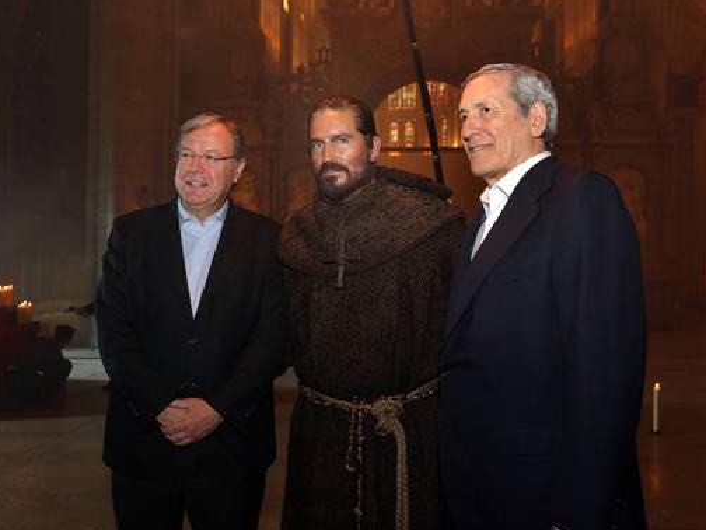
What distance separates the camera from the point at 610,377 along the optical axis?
2090 millimetres

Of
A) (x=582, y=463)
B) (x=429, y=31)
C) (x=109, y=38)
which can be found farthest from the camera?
(x=429, y=31)

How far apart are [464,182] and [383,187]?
21413 mm

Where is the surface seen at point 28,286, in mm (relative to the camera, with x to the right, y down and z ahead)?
(-4827, 323, 13741)

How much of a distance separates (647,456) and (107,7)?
11257 mm

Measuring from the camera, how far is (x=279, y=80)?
2045 cm

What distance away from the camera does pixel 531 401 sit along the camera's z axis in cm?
228

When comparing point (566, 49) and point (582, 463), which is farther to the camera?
point (566, 49)

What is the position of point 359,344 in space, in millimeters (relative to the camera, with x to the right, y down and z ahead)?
(20, 256, 2979)

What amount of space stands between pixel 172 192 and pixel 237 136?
41.3 ft

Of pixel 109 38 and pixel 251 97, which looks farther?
pixel 251 97

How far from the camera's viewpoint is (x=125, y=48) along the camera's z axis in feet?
47.7

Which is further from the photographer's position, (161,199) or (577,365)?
(161,199)

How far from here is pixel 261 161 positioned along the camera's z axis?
20014 millimetres

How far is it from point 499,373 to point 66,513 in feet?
11.2

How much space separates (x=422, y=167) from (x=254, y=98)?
8.88 meters

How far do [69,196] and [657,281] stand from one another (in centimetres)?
1214

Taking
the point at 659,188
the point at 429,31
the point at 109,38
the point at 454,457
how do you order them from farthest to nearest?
the point at 429,31
the point at 659,188
the point at 109,38
the point at 454,457

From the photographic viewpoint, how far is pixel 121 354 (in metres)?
2.99

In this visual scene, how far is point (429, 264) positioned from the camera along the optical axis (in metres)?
3.02

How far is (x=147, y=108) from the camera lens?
48.5 feet

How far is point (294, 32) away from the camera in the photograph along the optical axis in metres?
38.4

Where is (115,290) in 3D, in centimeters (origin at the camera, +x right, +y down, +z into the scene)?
(-80, 9, 309)
